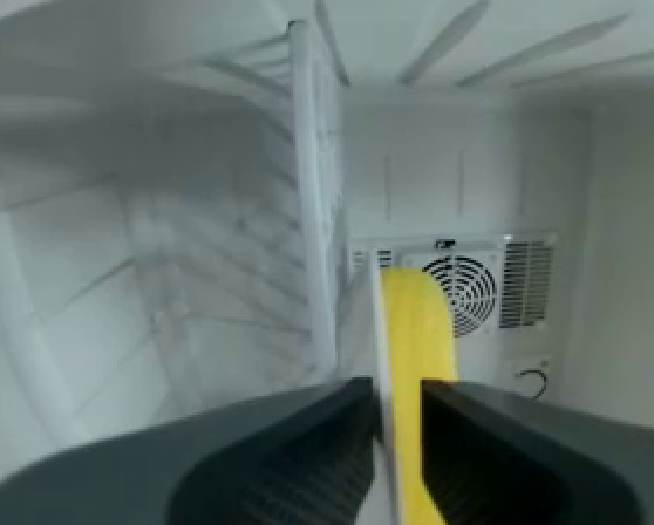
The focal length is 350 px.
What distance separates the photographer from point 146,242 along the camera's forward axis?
28.6 centimetres

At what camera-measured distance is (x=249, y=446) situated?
67mm

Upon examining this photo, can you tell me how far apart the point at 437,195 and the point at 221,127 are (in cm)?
18.0

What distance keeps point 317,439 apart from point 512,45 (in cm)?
13.6

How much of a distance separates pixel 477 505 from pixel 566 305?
28.9 centimetres

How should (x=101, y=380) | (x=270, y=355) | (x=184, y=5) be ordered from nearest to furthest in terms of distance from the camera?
(x=184, y=5), (x=101, y=380), (x=270, y=355)

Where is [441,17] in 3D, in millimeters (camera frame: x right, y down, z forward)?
(29, -67, 79)

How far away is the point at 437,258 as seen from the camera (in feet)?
0.945

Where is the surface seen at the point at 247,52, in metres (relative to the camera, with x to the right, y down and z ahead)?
(-0.031, -0.072, 0.113)

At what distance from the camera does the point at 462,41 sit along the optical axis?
3.87 inches

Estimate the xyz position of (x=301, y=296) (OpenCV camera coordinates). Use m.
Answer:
(-0.023, 0.030, 0.315)

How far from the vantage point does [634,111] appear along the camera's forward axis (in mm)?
178

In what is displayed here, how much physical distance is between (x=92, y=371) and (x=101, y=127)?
0.160m

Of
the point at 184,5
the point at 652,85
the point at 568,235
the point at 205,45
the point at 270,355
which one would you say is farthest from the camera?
the point at 270,355

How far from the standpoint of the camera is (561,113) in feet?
0.748

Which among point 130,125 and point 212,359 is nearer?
point 130,125

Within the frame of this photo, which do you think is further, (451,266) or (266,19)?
(451,266)

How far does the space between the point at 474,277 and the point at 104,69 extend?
29.2 cm

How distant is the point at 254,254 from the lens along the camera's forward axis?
1.001 ft

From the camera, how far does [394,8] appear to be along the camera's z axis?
74mm

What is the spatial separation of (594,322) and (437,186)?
197mm

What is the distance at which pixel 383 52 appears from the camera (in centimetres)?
12.1

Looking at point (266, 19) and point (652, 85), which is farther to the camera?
point (652, 85)
